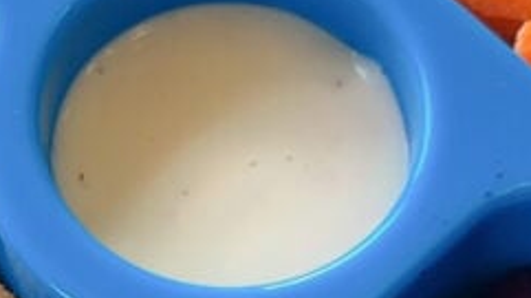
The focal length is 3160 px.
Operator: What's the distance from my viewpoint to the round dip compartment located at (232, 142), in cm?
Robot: Measured from the camera, the round dip compartment located at (232, 142) is 34.3cm away.
